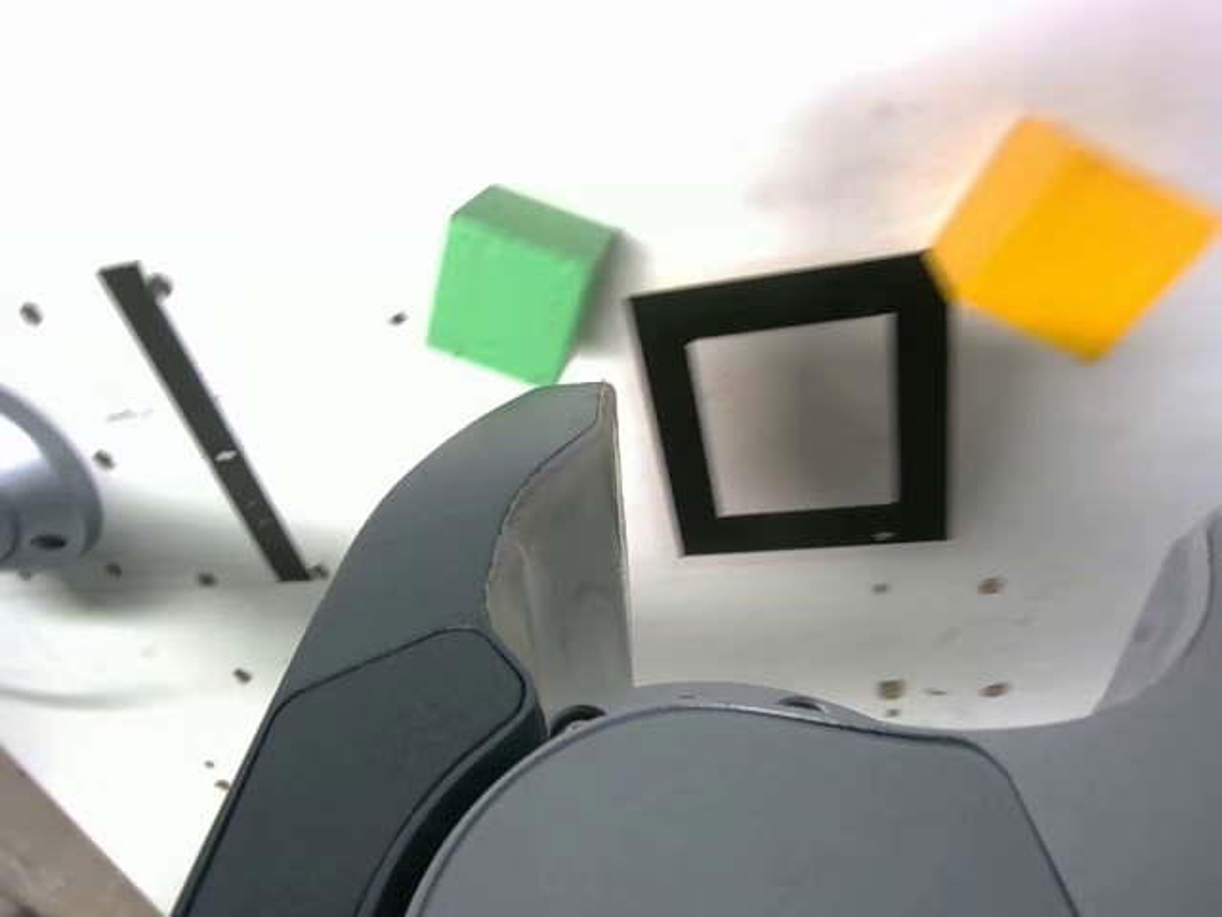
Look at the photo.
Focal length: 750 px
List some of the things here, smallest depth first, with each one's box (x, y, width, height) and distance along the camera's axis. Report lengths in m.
1. orange cube: [932, 120, 286, 241]; 0.168 m
2. green cube: [428, 185, 189, 199]; 0.197 m
3. black square frame: [630, 252, 319, 302]; 0.239 m
4. black strip: [99, 262, 212, 319]; 0.276 m

